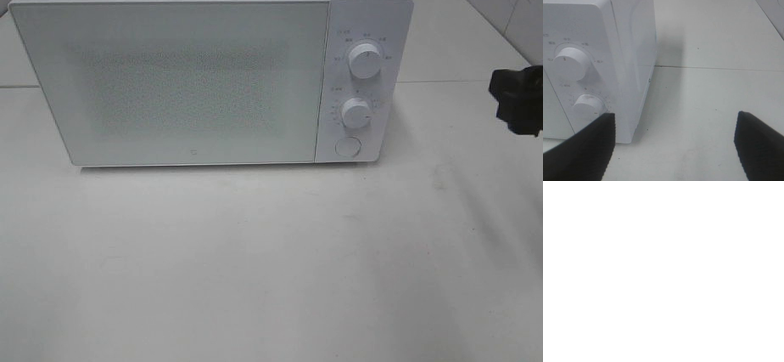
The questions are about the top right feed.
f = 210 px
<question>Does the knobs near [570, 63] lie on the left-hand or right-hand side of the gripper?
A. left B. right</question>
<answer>A</answer>
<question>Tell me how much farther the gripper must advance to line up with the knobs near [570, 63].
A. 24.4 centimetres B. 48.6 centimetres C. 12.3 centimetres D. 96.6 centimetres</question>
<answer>C</answer>
